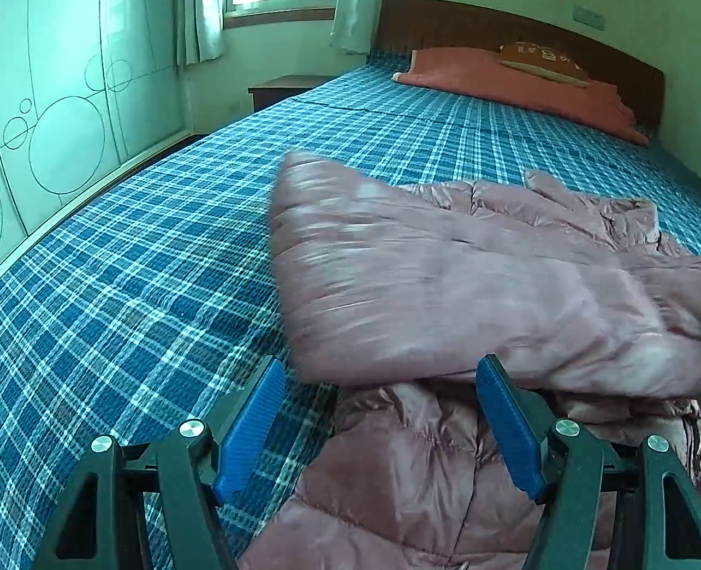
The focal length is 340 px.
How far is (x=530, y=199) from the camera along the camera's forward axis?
342 mm

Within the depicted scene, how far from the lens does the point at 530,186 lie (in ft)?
1.318

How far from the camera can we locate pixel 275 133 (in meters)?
0.551

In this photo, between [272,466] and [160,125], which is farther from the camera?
[160,125]

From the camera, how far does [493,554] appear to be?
0.352 ft

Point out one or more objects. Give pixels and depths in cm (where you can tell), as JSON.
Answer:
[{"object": "red pillow", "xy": [522, 82], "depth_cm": 100.8}, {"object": "small cushion", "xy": [542, 60], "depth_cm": 98.4}, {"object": "pale wardrobe", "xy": [42, 104]}, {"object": "nightstand", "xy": [283, 89], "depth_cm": 143.5}, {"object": "blue plaid bed", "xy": [125, 273], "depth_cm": 26.6}, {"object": "wooden headboard", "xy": [468, 27], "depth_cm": 123.0}]

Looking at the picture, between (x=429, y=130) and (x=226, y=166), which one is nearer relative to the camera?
(x=226, y=166)

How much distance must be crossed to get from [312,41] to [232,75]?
57.4cm

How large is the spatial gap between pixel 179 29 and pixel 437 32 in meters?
1.558

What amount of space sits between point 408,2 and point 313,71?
2.171 ft

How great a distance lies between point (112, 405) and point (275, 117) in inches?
24.54

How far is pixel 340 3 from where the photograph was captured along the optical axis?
1278 millimetres

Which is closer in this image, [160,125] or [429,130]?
[429,130]

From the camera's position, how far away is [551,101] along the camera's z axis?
962 mm

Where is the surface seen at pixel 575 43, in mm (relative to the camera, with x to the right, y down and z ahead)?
(1073, -1203, 1058)

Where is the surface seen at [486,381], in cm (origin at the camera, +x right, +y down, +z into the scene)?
(4.3, 3.1, 9.8)

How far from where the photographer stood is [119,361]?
198 mm

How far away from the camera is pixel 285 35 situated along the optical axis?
1.538 m
